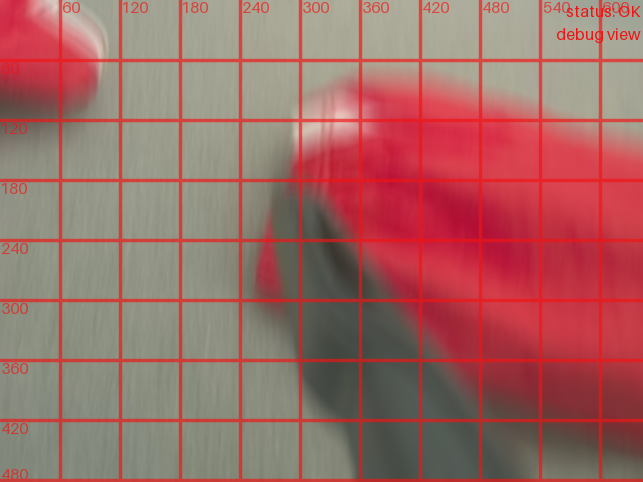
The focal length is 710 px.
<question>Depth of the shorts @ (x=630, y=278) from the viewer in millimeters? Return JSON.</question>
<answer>{"value_mm": 239}</answer>
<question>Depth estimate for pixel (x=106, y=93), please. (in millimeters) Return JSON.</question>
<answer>{"value_mm": 303}</answer>
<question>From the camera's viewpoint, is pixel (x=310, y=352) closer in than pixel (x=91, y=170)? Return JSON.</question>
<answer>{"value": true}</answer>
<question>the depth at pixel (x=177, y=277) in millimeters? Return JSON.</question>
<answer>{"value_mm": 253}</answer>
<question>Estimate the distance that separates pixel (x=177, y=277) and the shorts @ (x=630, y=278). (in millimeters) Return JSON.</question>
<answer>{"value_mm": 138}</answer>
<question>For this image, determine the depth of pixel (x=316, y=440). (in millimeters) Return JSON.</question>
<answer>{"value_mm": 238}</answer>
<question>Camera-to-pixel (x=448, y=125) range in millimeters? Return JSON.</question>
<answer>{"value_mm": 267}</answer>
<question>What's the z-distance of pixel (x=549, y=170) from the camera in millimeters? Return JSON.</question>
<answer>{"value_mm": 252}</answer>
